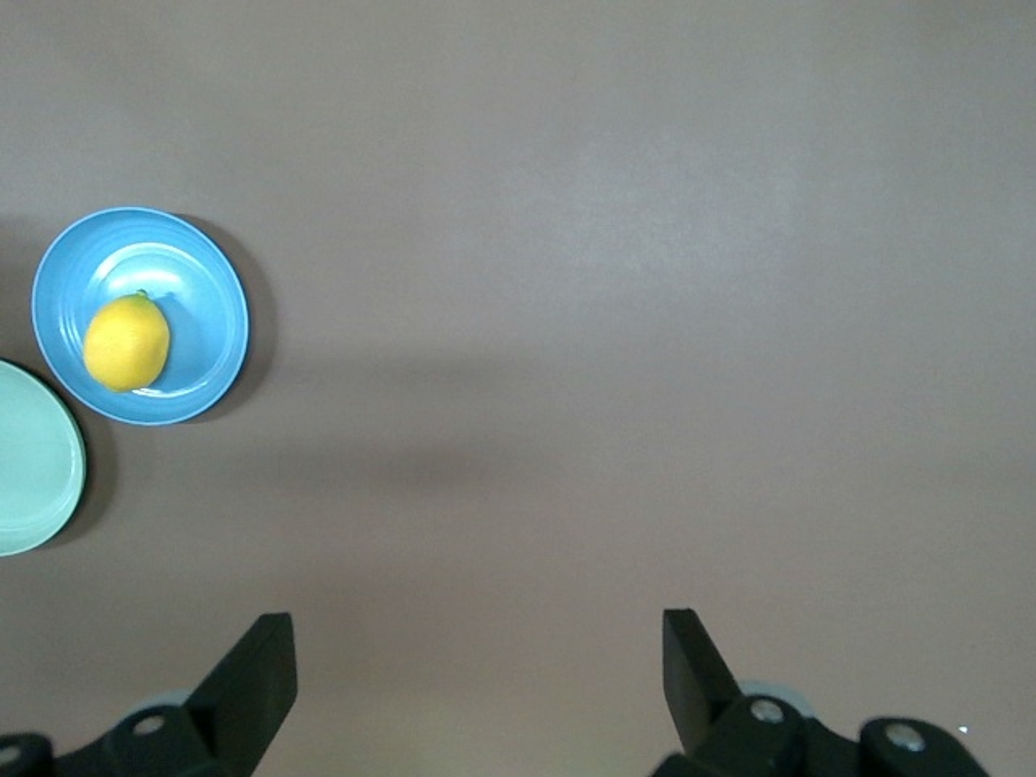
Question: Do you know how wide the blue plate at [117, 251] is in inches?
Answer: Approx. 7.9 in

